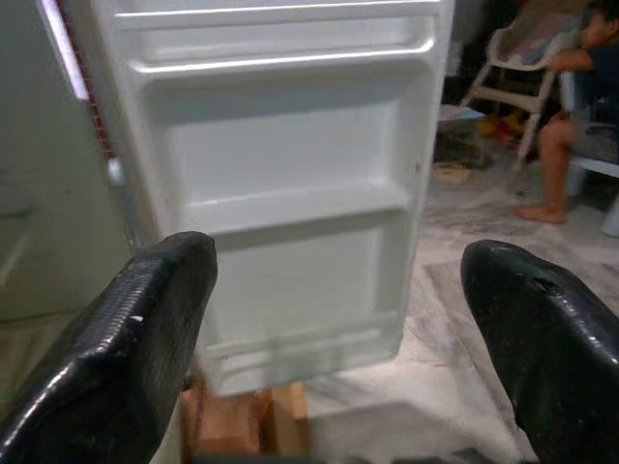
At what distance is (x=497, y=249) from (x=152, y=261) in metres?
0.07

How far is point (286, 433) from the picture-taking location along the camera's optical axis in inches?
33.58

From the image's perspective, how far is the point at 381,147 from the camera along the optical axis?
515 millimetres

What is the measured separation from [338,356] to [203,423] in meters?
0.28

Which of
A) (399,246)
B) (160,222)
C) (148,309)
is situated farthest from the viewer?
(399,246)

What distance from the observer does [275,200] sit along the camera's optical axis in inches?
19.73

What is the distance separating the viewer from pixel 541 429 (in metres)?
0.07

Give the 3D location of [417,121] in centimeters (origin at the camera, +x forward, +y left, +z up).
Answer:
(48.1, -12.7, 13.5)

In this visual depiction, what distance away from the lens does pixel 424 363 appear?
3.394 feet

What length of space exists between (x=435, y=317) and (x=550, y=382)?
1163 mm

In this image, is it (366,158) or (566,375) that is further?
(366,158)

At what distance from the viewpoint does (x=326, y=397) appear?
96.3 cm

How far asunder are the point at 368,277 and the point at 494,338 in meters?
0.54

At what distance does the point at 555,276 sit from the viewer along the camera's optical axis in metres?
0.07

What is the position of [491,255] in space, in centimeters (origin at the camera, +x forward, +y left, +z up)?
(9.0, -4.1, -0.5)

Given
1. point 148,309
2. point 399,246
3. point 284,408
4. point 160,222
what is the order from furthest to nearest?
point 284,408
point 399,246
point 160,222
point 148,309

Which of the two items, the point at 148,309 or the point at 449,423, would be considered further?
the point at 449,423

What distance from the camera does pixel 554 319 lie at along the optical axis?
6.8 cm

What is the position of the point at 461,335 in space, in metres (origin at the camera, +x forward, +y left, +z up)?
(1.107, -0.417, -0.293)

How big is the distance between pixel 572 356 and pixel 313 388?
3.257ft

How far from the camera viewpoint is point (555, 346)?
6.8 centimetres

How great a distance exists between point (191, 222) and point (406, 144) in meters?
0.28

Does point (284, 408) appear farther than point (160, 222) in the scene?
Yes
